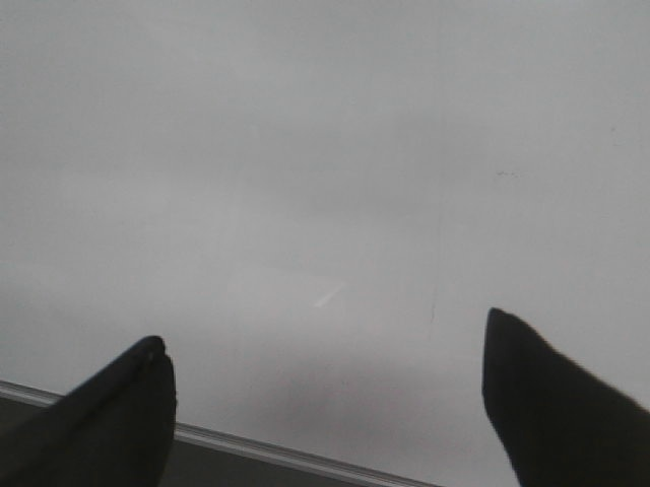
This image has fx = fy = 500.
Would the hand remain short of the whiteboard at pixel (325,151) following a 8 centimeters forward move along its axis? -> Yes.
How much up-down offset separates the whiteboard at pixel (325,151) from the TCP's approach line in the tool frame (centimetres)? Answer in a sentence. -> Shift 1.5 centimeters up to line up.
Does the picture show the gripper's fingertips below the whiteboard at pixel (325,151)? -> Yes.
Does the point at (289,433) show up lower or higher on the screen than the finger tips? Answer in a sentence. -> The point at (289,433) is lower in the frame.
